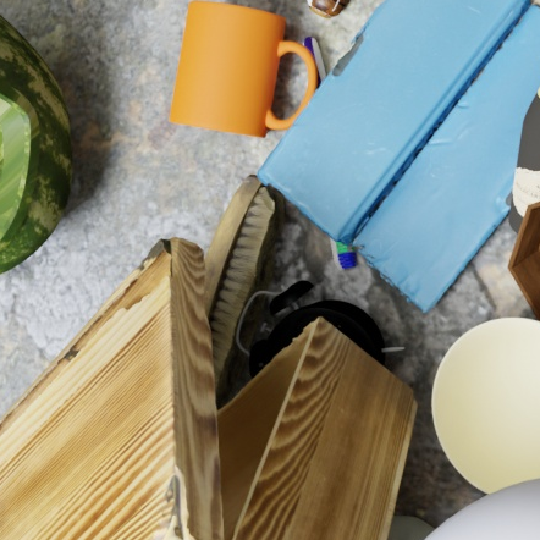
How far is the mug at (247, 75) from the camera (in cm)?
87.8
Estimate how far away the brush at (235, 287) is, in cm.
87.9
